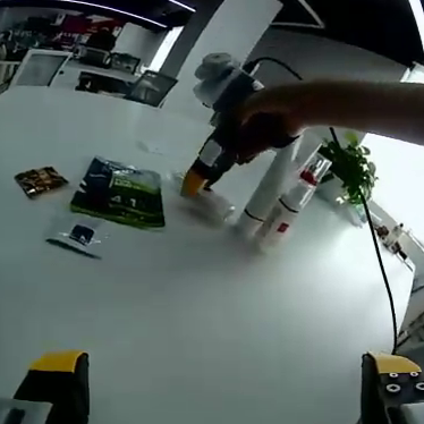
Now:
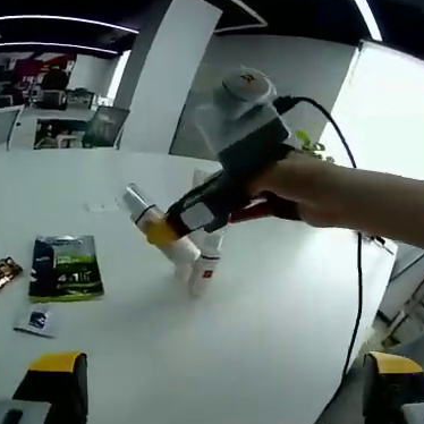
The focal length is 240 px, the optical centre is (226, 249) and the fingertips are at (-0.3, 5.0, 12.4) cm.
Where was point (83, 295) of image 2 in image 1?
[138, 221]
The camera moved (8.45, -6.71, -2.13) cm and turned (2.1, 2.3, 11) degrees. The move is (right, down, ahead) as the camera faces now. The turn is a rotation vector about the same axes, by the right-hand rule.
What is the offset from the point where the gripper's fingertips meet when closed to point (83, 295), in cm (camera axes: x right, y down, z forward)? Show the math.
Same point in image 1: (138, 221)
Lens distortion: too large to triangulate
Depth: about 29.0 cm
Right of the camera: about -20.2 cm
Down from the camera: about 6.5 cm
Offset = (right, down, depth) - fingertips = (-20.2, 6.5, 29.0) - (-0.3, 5.0, 12.4) = (-19.9, 1.5, 16.6) cm
Is that point where the fingertips would close? no
